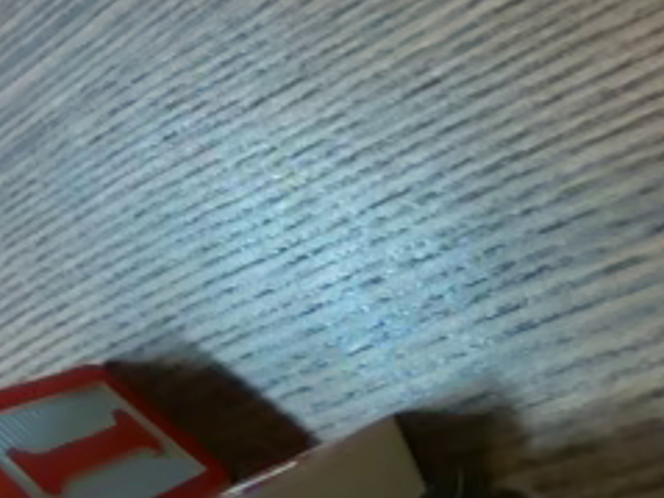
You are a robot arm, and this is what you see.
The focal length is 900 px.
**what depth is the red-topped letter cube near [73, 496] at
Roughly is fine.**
Maybe 12 cm.

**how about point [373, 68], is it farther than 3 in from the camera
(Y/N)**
Y

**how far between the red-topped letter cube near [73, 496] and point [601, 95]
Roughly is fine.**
approx 8 cm

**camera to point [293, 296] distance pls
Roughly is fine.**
About 12 cm.

